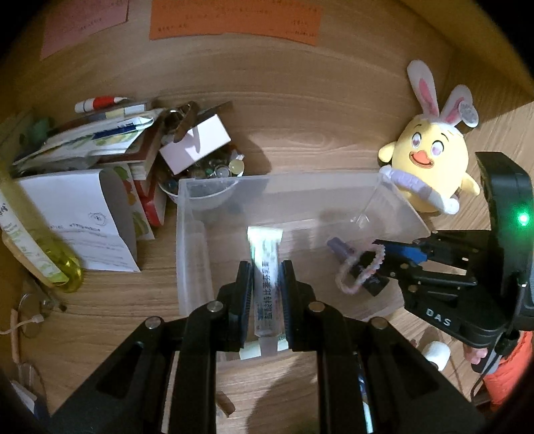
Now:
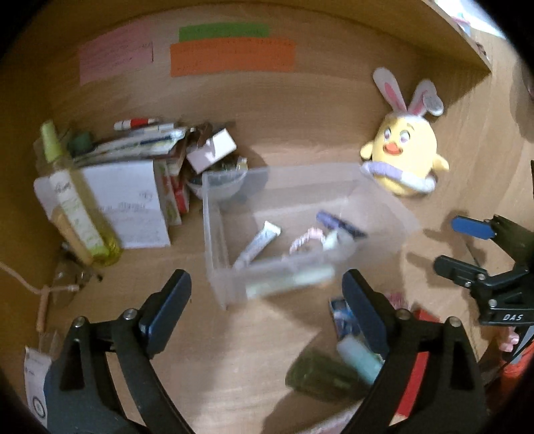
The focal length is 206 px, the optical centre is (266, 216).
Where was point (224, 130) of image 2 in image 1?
[215, 117]
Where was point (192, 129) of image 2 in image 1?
[172, 111]
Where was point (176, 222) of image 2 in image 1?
[148, 237]
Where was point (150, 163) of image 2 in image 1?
[97, 173]
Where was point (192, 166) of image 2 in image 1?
[168, 164]
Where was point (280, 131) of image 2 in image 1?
[289, 119]
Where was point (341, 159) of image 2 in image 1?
[356, 159]
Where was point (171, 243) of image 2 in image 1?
[141, 268]
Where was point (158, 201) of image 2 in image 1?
[114, 224]
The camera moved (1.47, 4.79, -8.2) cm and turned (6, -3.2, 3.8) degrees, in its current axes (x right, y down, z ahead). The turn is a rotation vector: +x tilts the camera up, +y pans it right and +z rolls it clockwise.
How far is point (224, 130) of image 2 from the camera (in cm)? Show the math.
In image 1: (215, 117)
Lens distortion: too large to triangulate
Estimated depth ≈ 28.3 cm
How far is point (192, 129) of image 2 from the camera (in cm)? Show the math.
In image 1: (172, 111)
Lens distortion: too large to triangulate
Estimated depth ≈ 32.1 cm
